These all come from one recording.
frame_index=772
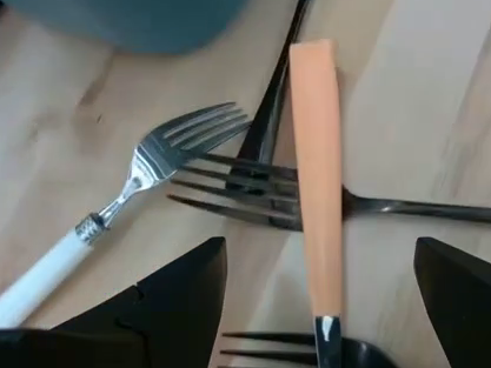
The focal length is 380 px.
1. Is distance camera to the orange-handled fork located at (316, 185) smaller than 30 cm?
Yep.
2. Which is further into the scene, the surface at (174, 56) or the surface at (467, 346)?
surface at (174, 56)
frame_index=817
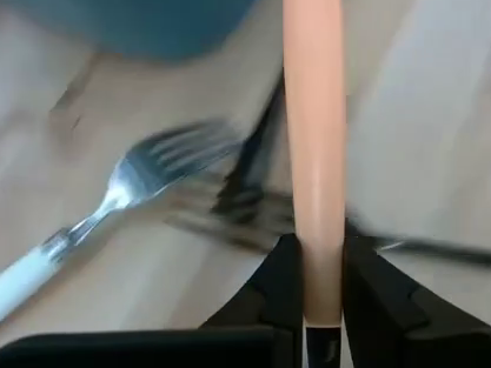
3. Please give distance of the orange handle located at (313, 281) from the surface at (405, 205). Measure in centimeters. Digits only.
6.3
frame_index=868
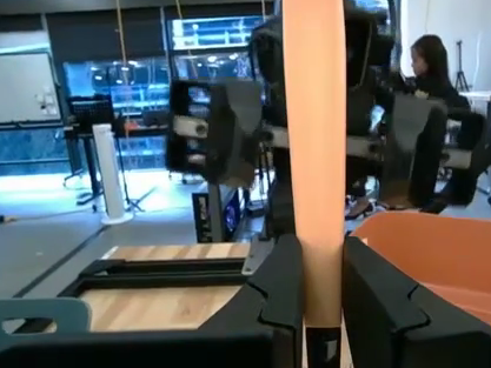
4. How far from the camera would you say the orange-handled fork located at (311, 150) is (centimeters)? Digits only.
9.3
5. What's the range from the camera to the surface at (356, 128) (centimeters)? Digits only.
22.1
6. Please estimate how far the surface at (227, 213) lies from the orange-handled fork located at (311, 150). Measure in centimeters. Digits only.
234.9
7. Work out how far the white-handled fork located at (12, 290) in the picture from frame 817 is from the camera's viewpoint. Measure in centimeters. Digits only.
14.7
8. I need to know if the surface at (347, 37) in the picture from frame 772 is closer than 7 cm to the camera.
Nope.
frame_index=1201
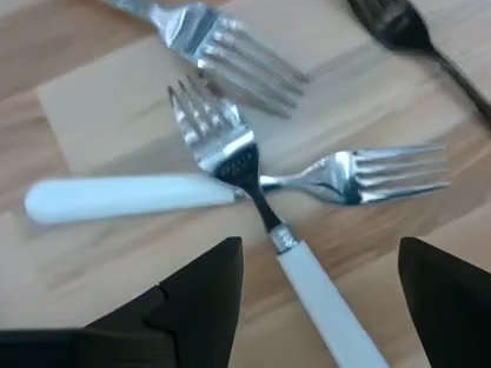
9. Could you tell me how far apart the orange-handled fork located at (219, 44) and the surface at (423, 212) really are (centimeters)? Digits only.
11.3
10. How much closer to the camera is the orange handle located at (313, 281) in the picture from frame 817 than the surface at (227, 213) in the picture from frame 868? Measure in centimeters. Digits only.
233.5
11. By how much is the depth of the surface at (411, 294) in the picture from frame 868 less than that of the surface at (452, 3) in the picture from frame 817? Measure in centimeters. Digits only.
9.9
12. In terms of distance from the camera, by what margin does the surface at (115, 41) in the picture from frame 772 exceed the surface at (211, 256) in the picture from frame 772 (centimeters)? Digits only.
8.7
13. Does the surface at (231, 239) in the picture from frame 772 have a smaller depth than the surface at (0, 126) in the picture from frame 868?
Yep.
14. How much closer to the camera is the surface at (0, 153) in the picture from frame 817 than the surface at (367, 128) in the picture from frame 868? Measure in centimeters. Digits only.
3.7
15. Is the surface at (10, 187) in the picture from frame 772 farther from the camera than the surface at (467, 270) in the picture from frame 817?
Yep.
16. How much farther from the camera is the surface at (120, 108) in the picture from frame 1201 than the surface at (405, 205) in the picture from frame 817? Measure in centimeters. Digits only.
2.8
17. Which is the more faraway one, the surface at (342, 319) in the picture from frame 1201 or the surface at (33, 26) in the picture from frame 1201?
surface at (33, 26) in the picture from frame 1201
